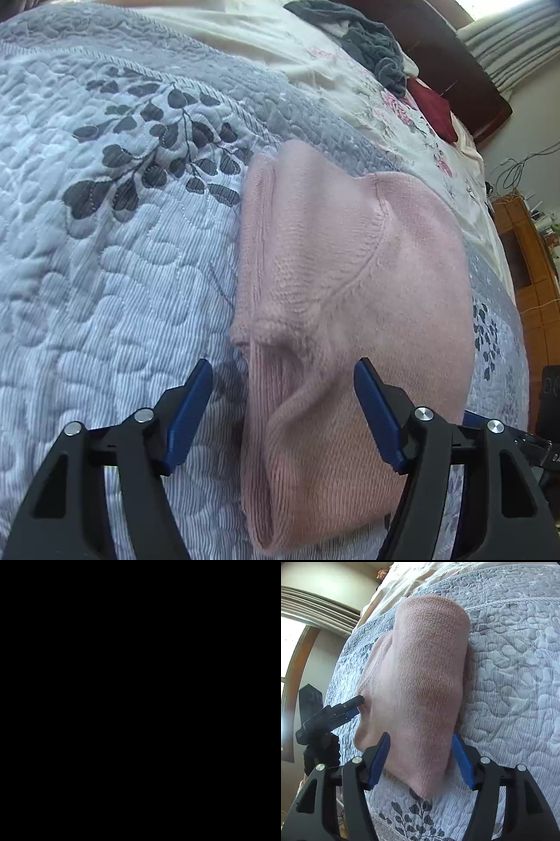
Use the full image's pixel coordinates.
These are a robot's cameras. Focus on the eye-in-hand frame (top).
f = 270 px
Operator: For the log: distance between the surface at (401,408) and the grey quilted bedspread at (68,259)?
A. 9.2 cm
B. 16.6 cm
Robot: B.
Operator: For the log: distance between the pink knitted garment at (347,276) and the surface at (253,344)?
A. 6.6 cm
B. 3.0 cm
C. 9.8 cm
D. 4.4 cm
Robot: A.
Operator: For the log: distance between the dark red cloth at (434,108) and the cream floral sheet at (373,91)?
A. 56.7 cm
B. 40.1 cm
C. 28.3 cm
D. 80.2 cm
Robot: A.
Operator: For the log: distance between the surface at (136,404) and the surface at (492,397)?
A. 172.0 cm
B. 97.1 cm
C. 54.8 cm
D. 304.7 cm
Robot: C.
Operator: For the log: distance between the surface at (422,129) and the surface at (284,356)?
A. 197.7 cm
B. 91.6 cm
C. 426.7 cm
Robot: B.
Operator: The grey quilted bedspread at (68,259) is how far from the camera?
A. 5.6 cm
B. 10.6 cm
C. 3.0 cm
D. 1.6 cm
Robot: B.
